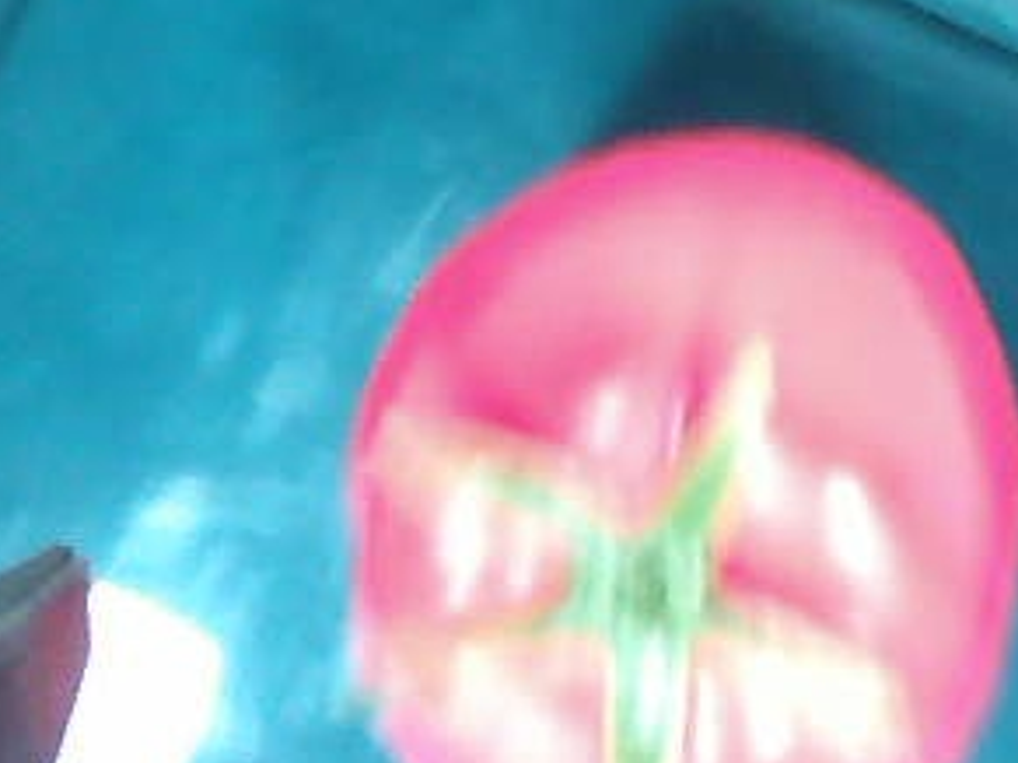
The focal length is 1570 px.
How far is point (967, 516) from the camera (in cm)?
15.5
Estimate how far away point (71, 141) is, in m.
0.217
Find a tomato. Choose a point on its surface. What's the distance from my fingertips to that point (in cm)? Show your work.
Where the fingertips would meet: at (684, 594), depth ≈ 12.3 cm
Tomato: at (694, 481), depth ≈ 14.7 cm
Ahead = object depth - fingertip depth = 14.7 - 12.3 = 2.4 cm
Right of the fingertips ≈ 0.1 cm
Down from the fingertips ≈ -0.5 cm
Total distance = sqrt(ahead^2 + right^2 + down^2) = sqrt(2.4^2 + 0.1^2 + (-0.5)^2) = 2.5 cm
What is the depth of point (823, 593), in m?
0.151
